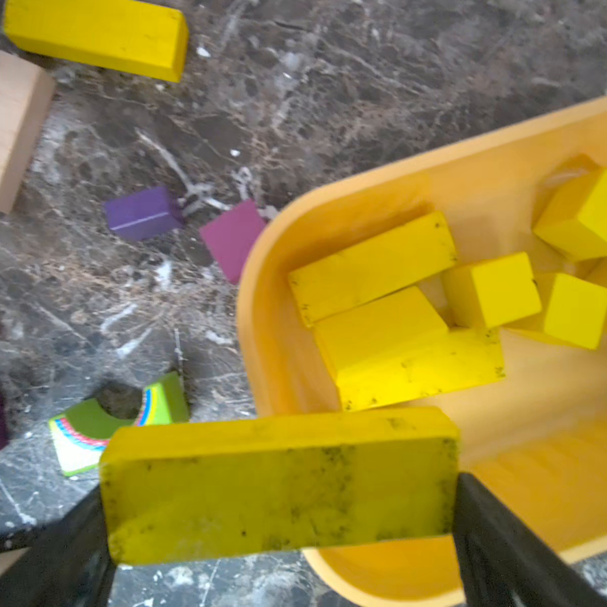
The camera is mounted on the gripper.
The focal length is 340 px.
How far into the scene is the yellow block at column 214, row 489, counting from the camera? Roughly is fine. I'd say 8 cm.
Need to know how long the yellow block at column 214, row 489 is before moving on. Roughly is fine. I'd guess 9 cm.
